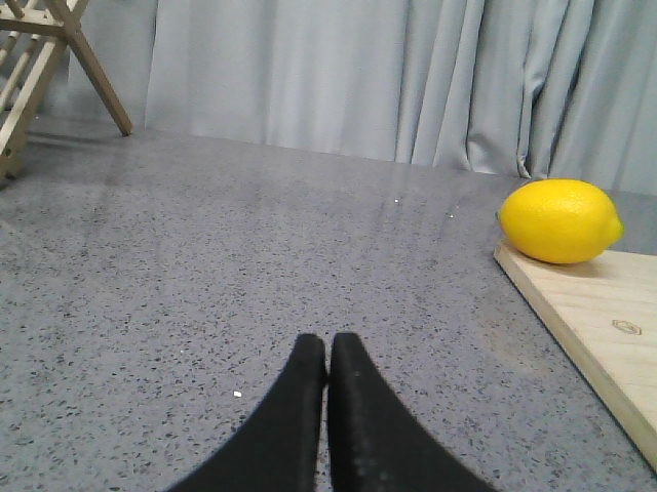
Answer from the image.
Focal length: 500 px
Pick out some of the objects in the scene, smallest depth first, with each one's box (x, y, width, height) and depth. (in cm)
1. wooden cutting board: [495, 240, 162, 230], 34.3 cm
2. yellow lemon: [498, 178, 126, 85], 38.0 cm
3. wooden rack: [0, 0, 132, 177], 51.1 cm
4. gray curtain: [46, 0, 611, 195], 71.9 cm

